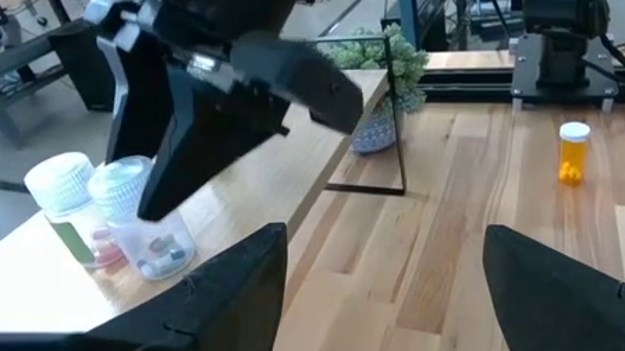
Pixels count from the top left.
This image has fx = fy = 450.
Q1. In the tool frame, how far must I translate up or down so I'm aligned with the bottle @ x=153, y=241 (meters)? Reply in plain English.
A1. The TCP, moving up or down in the tool frame to center on the bottle @ x=153, y=241, needs to go 0.059 m down.

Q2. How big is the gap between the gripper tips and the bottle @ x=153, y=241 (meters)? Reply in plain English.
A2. Looks like 0.168 m.

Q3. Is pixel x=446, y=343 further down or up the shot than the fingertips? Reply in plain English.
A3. In the shot, pixel x=446, y=343 appears further down.

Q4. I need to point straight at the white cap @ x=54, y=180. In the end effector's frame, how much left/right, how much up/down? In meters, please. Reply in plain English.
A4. Move the gripper 0.167 m to the left and 0.030 m down.

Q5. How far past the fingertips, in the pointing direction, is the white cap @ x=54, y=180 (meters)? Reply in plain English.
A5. Around 0.120 m to go.

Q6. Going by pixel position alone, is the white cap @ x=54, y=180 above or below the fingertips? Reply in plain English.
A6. The white cap @ x=54, y=180 appears above the fingertips in the picture.

